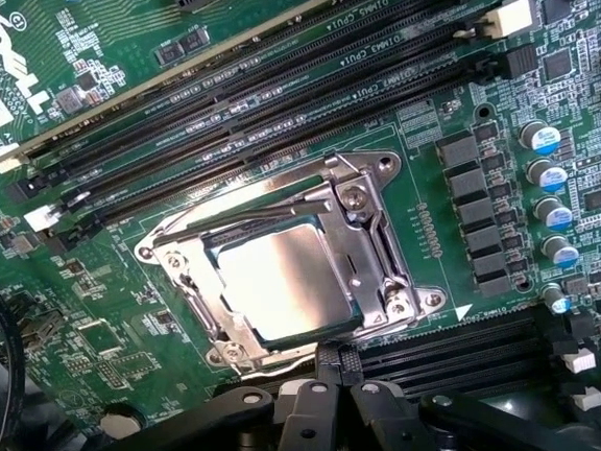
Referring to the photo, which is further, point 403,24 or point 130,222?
point 130,222

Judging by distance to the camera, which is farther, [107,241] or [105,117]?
[107,241]

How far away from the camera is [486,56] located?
10.5cm

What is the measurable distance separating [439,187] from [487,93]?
0.102 ft

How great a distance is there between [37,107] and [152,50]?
46mm

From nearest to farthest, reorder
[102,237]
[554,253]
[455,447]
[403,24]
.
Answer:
[455,447] < [403,24] < [554,253] < [102,237]

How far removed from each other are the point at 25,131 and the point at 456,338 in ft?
0.564

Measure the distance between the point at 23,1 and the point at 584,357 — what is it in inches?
8.25

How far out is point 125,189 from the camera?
14.3 centimetres

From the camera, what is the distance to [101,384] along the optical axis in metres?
0.193

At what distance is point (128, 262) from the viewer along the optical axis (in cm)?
15.9

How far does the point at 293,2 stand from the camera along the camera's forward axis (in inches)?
4.51

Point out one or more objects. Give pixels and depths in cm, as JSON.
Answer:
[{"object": "green motherboard", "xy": [125, 103], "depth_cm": 12.9}, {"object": "cpu", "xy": [282, 280], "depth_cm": 14.6}, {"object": "metal-framed socket", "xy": [371, 221], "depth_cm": 13.6}]

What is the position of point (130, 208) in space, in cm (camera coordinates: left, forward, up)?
(5.9, 14.4, 0.6)

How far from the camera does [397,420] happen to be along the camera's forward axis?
3.40 inches

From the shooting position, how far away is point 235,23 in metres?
0.118

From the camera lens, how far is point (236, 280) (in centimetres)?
14.9

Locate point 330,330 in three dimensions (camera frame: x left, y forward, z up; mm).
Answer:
(-11, 156, -40)
